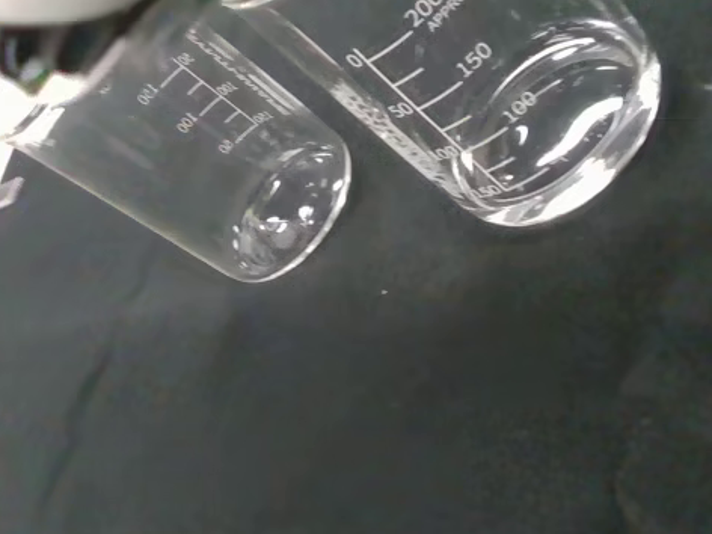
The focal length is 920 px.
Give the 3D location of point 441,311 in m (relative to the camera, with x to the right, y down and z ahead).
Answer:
(0.023, 0.012, 0.243)

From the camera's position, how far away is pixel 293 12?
0.187 meters

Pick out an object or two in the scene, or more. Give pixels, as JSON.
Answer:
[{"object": "smaller-looking beaker", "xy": [208, 168]}, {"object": "larger-looking beaker", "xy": [518, 92]}]

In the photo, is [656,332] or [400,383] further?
[400,383]

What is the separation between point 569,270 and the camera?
8.63 inches

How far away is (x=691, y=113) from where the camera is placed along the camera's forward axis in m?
0.217

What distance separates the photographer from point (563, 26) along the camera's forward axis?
0.669 feet

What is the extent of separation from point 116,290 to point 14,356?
0.077m

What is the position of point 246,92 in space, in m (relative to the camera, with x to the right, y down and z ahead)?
(-0.037, -0.059, 0.317)

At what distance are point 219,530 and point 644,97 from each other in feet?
0.539

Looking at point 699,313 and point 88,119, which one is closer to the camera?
point 699,313

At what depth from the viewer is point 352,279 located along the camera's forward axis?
278mm

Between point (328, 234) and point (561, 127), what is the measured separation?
10.5 centimetres

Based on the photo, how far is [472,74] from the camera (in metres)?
0.201

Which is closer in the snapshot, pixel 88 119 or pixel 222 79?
pixel 88 119

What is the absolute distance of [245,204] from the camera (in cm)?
33.9

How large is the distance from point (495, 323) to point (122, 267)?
0.712ft

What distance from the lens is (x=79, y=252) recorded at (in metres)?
0.440
